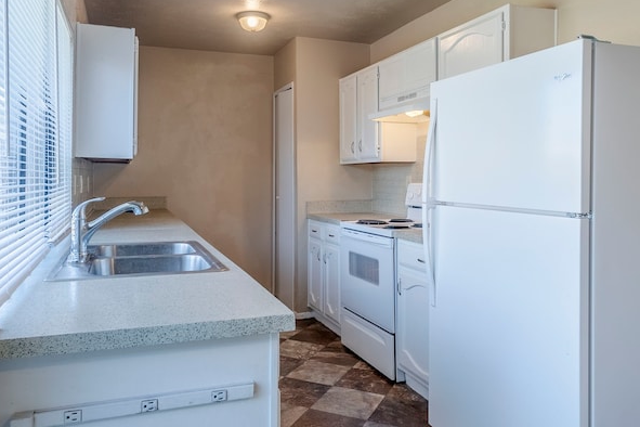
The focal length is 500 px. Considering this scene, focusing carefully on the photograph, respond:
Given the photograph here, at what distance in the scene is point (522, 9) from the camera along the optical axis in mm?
2562

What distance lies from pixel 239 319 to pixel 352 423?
1690 mm

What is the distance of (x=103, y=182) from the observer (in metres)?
4.52

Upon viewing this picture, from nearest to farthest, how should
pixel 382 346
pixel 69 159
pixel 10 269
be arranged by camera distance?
pixel 10 269
pixel 69 159
pixel 382 346

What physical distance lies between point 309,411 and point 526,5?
2510 mm

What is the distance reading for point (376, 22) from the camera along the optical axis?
12.8 feet

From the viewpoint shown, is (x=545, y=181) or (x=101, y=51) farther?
(x=101, y=51)

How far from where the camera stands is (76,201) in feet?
10.2

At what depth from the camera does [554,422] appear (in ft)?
5.62

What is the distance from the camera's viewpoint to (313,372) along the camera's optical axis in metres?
3.26

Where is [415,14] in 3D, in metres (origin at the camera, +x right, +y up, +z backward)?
(0.70, 1.46, -3.71)

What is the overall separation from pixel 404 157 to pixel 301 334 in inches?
64.3

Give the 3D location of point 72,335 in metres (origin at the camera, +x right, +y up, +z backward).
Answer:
(-0.50, -0.24, -1.00)

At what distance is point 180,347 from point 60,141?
5.47 ft

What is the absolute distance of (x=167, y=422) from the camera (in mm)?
1116

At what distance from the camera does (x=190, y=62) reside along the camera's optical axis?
4.79 meters

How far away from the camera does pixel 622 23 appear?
2307 mm

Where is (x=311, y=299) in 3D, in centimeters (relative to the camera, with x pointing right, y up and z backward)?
(-8, -75, -443)

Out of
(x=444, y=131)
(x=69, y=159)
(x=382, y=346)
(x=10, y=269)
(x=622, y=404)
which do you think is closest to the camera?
(x=10, y=269)

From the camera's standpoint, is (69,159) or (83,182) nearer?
(69,159)

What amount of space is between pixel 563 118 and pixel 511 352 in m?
0.85

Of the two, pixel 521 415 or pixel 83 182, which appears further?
pixel 83 182

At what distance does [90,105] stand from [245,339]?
225 centimetres
